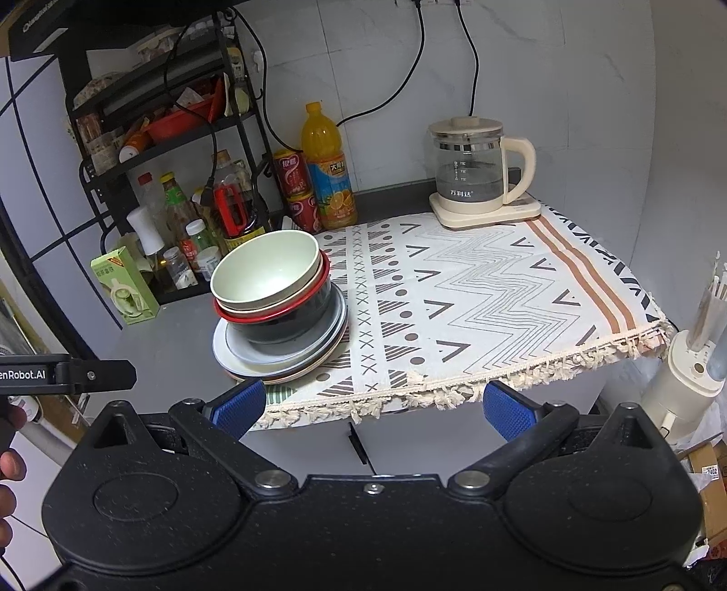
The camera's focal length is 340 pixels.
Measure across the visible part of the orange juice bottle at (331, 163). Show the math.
Physical span ≈ 7.7 cm
Edge pixels: (308, 169), (345, 160)
Apparent span = √((345 − 308)² + (169 − 160)²) = 38 px
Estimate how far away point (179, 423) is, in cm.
7.2
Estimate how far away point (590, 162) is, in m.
0.78
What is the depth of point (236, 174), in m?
0.55
